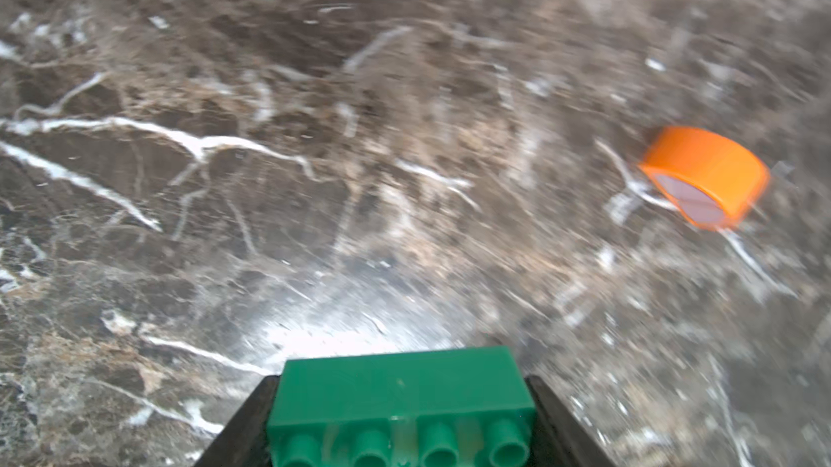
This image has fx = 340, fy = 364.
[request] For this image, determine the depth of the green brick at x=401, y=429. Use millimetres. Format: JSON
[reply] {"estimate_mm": 78}
